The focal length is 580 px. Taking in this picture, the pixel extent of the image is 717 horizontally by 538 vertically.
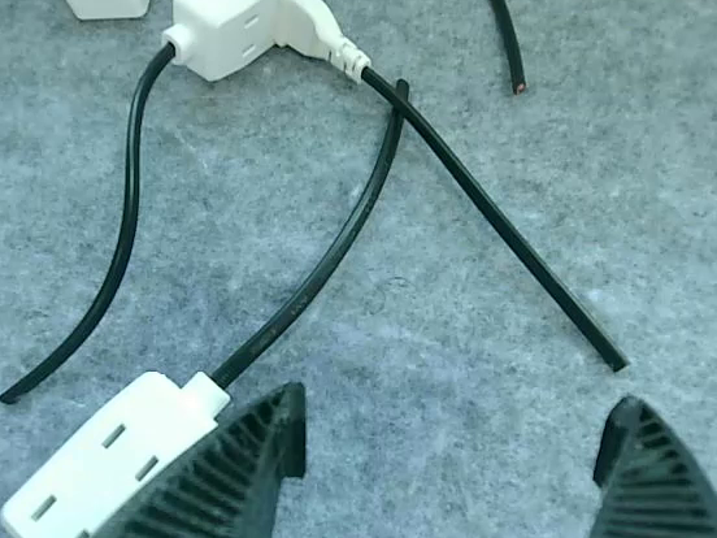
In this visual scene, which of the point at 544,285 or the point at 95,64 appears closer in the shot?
the point at 544,285

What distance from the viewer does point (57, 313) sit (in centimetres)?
18.3

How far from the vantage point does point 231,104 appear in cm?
21.6

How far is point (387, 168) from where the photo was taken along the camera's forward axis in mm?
196

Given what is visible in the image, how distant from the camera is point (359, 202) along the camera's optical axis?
0.617ft

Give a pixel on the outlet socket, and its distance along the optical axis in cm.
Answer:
(104, 472), 14.2 cm

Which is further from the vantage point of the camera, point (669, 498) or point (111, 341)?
point (111, 341)

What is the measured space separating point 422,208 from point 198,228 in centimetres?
7.4

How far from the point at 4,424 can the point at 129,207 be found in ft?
0.24

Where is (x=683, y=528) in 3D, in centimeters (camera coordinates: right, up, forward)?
(4.7, -3.8, 8.4)

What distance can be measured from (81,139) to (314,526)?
15.7 centimetres

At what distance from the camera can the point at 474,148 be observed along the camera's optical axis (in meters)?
0.20

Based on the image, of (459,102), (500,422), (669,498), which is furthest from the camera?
(459,102)

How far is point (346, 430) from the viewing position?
0.16 metres

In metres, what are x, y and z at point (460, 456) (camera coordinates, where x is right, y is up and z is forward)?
(0.028, -0.051, 0.158)

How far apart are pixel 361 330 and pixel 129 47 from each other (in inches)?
5.93

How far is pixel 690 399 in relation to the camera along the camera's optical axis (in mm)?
161

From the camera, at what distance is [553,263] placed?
0.593 ft
